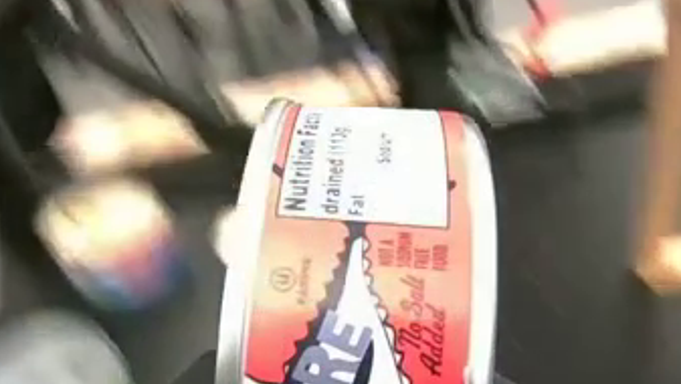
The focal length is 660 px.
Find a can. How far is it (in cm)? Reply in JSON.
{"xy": [358, 290], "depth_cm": 8.5}
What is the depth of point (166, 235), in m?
0.465
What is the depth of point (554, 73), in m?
0.550
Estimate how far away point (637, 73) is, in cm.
52.7
